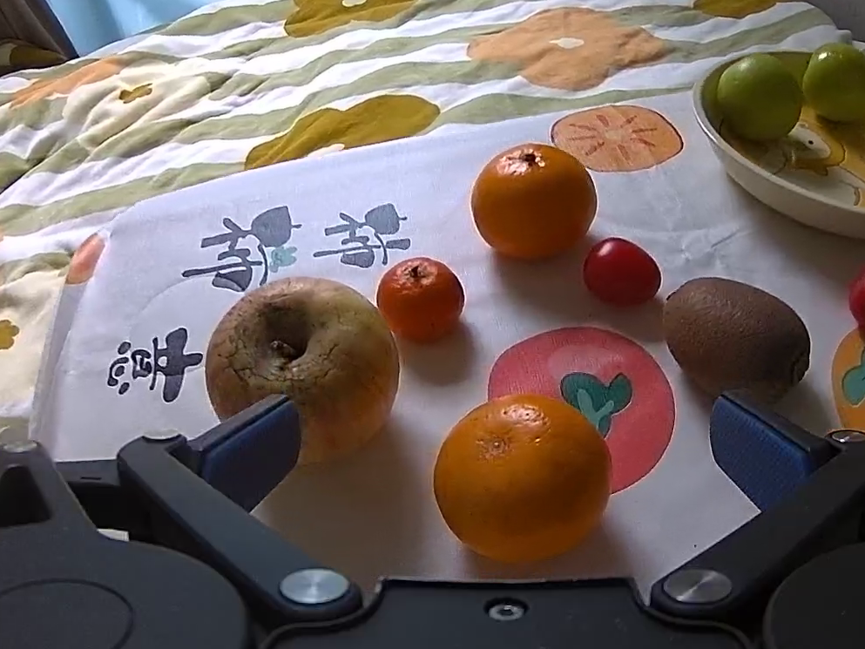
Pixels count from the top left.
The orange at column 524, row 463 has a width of 56 millimetres.
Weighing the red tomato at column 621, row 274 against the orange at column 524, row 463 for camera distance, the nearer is the orange.
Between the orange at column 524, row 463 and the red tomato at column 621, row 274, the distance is 119 millimetres.
